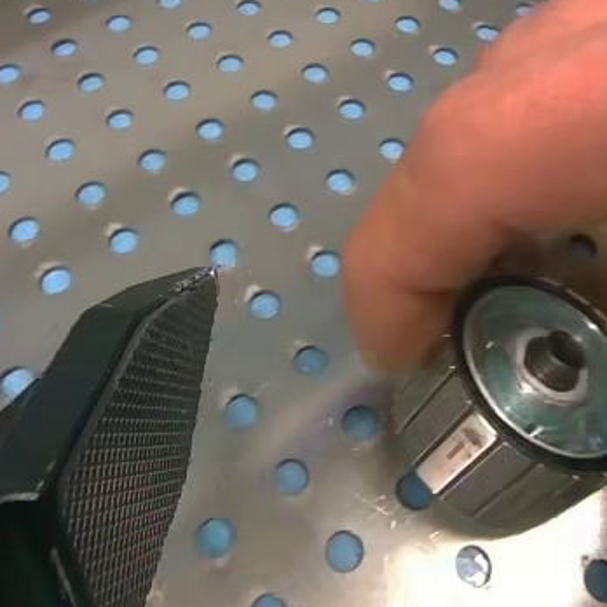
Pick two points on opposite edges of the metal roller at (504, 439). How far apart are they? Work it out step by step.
Real span ≈ 4.2 cm
Edges: (454, 510), (597, 310)
Span in pixels = √((597 - 454)² + (510 - 310)²) = 246 px
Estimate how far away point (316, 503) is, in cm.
12.6
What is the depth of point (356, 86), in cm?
18.9
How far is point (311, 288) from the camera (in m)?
0.153
